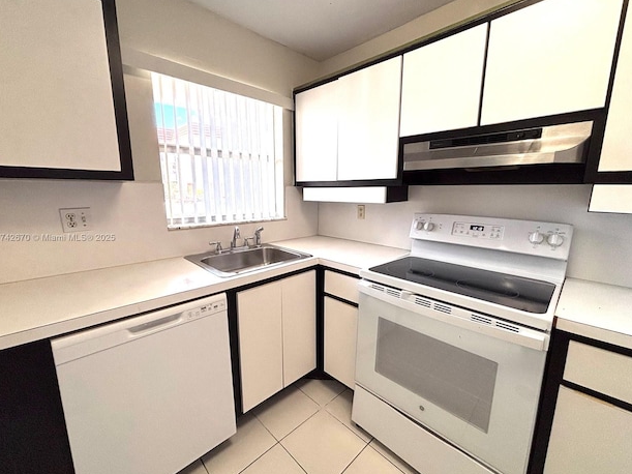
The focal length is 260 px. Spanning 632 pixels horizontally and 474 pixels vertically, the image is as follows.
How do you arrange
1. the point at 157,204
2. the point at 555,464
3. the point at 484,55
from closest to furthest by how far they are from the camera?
the point at 555,464 → the point at 484,55 → the point at 157,204

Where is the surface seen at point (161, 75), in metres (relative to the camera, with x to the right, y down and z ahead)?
(-0.87, -0.92, 1.49)

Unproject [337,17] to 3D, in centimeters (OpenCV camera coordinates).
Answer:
(14, -142, 171)

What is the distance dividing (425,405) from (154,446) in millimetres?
1215

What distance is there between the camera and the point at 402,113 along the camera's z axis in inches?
59.0

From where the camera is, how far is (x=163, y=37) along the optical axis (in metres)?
1.51

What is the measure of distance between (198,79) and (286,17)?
711mm

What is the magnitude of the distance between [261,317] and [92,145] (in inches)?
44.2

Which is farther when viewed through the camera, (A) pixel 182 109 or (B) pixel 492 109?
(A) pixel 182 109

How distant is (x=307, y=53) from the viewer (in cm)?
219

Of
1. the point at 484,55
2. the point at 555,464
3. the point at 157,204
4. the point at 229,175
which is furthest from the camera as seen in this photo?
the point at 229,175

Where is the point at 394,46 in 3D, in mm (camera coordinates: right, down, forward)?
(551, -1339, 1863)

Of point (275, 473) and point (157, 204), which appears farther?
point (157, 204)

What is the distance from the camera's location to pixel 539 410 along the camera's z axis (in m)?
0.98

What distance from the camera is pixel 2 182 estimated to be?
1150 mm

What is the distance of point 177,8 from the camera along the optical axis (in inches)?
60.6

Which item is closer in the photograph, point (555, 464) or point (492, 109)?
point (555, 464)

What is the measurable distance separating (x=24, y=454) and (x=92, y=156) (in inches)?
43.7

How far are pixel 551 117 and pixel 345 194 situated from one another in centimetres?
110

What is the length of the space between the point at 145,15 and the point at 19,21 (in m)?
0.68

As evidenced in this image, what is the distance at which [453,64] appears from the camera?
1.28 metres

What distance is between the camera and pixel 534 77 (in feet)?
3.56

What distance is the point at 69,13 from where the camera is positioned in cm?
103
